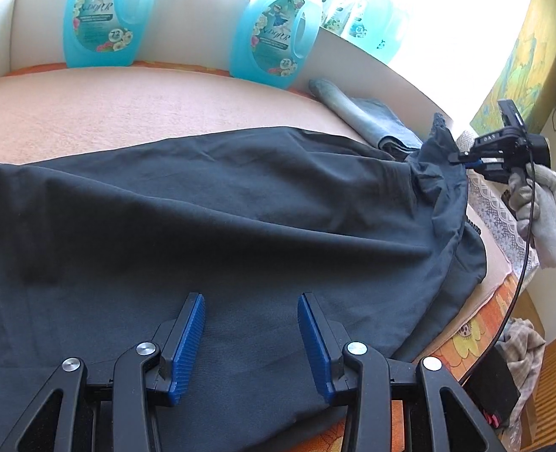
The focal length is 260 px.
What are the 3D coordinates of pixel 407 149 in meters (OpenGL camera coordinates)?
(0.258, 0.151, -0.457)

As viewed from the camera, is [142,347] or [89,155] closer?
[142,347]

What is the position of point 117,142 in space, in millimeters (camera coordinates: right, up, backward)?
(-153, 82, -208)

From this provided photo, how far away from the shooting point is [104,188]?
0.105 m

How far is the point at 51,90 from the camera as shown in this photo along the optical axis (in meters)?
0.231

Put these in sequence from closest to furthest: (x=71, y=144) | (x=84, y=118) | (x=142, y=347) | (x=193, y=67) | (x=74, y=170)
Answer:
(x=142, y=347), (x=74, y=170), (x=71, y=144), (x=84, y=118), (x=193, y=67)

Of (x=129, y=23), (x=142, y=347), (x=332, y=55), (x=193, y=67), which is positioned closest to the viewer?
(x=142, y=347)

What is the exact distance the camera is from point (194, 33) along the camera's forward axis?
413 millimetres

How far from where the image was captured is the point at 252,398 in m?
0.098

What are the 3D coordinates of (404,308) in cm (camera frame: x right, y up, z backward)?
(9.4, -5.9, -16.8)

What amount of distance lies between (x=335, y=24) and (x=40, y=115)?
2.556 feet

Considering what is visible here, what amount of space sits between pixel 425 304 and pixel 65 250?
0.774 ft

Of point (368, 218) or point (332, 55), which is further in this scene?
point (332, 55)

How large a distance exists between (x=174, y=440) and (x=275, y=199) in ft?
0.533

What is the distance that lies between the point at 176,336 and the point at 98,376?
0.031m

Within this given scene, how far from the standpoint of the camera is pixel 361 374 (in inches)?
2.51

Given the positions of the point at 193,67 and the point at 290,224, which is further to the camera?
the point at 193,67

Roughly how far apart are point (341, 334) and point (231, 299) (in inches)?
2.59

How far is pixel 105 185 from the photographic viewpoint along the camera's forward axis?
107 mm

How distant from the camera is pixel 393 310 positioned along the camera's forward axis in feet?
0.544

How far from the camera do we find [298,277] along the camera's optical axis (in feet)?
0.515

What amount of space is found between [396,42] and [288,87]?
1.494 ft

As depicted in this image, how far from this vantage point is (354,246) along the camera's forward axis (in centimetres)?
17.9
